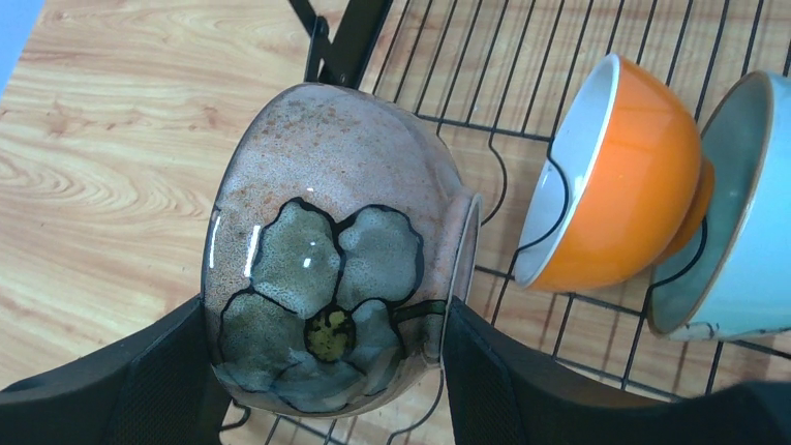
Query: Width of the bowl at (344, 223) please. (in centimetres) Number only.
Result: 8.4
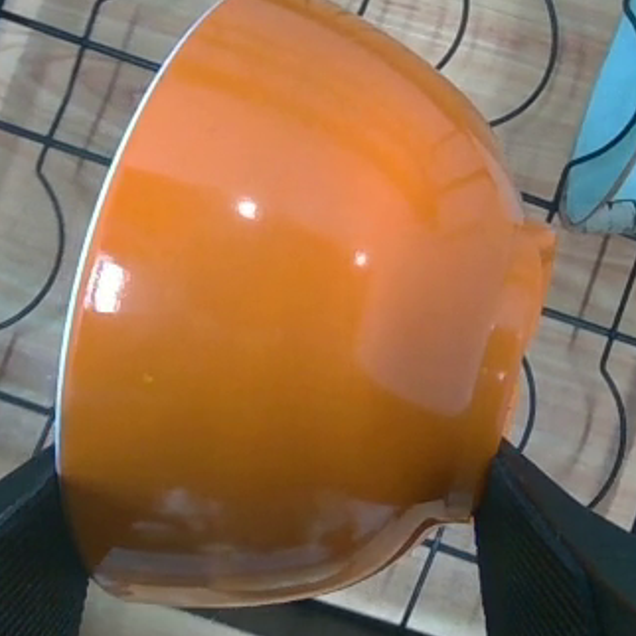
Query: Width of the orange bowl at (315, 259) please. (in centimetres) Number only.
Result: 6.4
